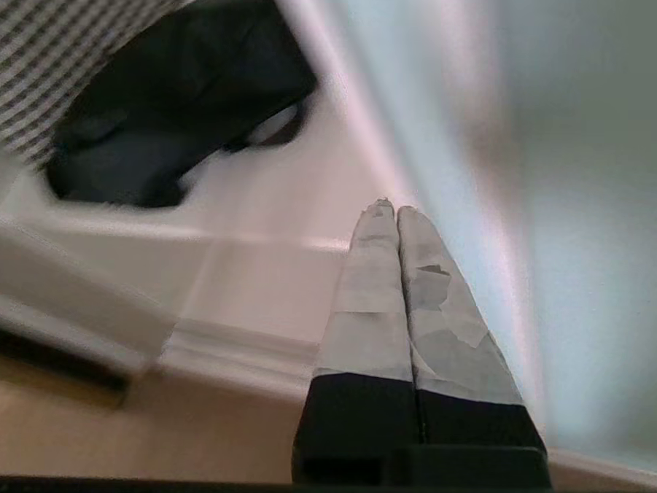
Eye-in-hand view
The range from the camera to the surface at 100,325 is 95.5 cm.
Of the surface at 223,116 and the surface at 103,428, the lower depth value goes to the surface at 223,116.
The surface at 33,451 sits 119.3 cm from the camera.
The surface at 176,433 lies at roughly 107.1 cm from the camera.
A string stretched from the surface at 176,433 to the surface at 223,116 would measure 80.1 cm.
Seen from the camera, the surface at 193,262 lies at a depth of 114.6 cm.
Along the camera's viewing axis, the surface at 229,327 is 107.3 cm out.
